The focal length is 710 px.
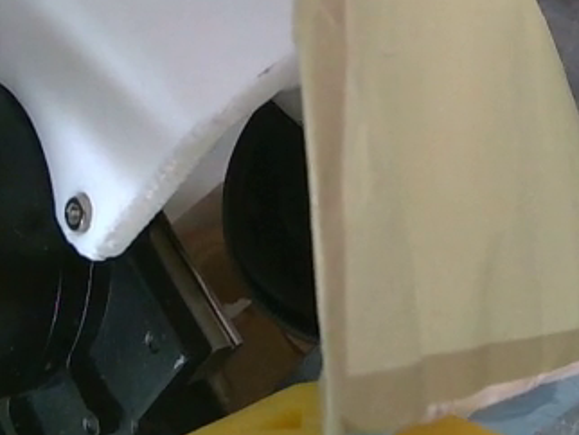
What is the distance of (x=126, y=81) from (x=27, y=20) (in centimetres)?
2.5

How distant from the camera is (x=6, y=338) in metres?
0.110

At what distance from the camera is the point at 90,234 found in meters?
0.109

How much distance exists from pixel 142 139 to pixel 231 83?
1.6 cm

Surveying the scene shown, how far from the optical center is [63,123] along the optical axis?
111 millimetres

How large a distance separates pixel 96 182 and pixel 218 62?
2.8cm

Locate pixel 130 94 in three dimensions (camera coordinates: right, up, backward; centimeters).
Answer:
(-2.3, 1.8, -10.2)

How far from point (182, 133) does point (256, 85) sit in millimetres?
13

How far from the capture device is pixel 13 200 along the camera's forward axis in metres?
0.107

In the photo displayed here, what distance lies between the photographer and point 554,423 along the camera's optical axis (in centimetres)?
29.5

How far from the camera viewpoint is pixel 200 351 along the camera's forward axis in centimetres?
10.8

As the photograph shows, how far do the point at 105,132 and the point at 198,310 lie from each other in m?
0.031

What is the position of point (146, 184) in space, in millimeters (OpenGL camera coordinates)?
(-20, 5, -102)

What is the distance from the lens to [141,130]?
102 mm

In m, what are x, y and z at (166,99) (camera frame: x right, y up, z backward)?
(-0.017, 0.017, -0.099)

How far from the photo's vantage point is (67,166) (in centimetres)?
11.1

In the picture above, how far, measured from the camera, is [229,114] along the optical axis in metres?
0.095
